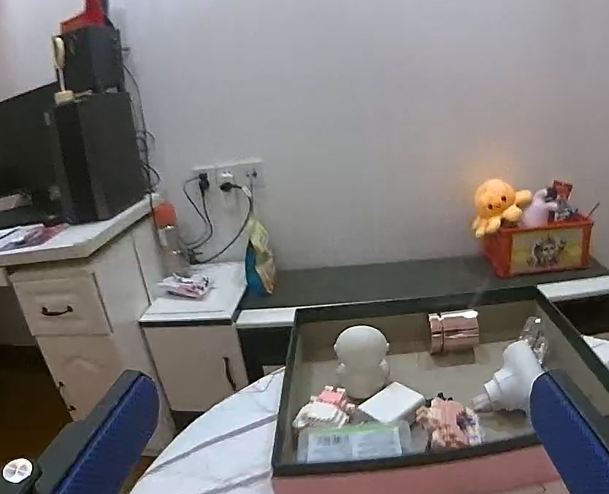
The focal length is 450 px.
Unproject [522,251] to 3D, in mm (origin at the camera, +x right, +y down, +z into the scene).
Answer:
(641, 14, 1220)

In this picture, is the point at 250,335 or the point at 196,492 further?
the point at 250,335

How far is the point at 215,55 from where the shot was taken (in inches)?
51.80

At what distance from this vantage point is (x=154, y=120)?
55.20 inches

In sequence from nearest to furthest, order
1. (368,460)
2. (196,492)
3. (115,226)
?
(368,460)
(196,492)
(115,226)

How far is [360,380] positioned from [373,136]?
108.3 cm

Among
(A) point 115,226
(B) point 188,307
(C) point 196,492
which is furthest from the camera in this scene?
(B) point 188,307

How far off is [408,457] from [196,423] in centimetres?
22.1

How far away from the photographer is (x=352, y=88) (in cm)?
131.4

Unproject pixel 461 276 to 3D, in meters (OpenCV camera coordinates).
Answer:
(0.475, 0.092, 1.306)

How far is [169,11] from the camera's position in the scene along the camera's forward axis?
1279 mm

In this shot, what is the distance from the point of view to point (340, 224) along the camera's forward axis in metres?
1.46

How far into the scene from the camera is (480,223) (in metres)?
1.29

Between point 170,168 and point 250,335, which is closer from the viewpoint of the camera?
point 250,335

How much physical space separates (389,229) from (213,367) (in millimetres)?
705

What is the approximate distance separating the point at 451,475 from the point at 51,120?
126.6 cm

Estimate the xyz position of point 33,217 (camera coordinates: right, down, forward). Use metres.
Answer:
(-0.927, -0.099, 1.337)

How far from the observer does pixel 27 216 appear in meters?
1.35

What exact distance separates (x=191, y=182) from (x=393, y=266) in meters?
0.72

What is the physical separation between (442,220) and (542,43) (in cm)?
68.9

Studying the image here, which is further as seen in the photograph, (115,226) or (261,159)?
(261,159)

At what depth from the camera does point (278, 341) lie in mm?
1217

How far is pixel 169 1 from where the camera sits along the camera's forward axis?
1267 mm
